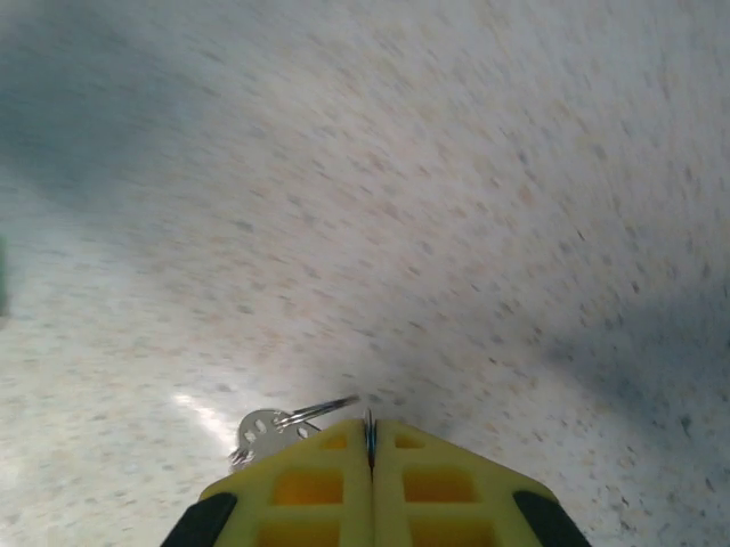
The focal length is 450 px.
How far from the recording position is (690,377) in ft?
0.502

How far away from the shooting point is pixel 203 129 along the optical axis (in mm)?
219

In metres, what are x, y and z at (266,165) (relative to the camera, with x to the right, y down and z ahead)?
(-0.047, -0.052, 0.207)

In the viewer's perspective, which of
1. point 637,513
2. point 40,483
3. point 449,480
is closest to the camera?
point 449,480

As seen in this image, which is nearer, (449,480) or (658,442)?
(449,480)

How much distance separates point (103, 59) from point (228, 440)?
8.42 inches

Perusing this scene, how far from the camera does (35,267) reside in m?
0.239

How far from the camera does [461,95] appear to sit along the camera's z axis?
186 millimetres

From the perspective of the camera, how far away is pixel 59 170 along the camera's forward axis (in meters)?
0.242

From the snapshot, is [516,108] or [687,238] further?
[516,108]

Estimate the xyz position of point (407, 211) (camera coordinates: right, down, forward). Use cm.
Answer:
(1.7, -2.8, 18.7)

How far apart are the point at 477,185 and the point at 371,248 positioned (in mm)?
50

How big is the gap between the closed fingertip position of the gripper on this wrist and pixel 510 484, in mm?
35

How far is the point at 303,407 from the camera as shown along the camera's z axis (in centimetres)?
19.0

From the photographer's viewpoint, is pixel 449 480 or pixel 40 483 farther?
pixel 40 483

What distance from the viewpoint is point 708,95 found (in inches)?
6.32

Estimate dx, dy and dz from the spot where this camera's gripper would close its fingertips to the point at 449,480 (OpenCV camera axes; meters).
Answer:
(0.012, -0.002, -0.022)

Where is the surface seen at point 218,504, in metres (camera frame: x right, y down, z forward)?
(-0.020, 0.031, 0.061)

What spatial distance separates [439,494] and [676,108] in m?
0.168

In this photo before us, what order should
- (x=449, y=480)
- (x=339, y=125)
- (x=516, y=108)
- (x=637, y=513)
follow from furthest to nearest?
(x=339, y=125)
(x=516, y=108)
(x=637, y=513)
(x=449, y=480)

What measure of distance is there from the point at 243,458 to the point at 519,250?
0.146 metres

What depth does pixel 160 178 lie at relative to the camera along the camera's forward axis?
22.3cm

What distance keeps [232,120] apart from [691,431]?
227 millimetres

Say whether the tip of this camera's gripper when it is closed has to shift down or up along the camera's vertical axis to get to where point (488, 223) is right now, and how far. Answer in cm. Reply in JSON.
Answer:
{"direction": "up", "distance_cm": 5.6}

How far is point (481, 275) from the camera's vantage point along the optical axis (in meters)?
0.176

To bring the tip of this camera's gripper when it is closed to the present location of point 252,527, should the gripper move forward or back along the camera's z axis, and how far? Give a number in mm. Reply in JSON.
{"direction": "back", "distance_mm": 36}

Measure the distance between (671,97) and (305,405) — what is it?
0.611 ft
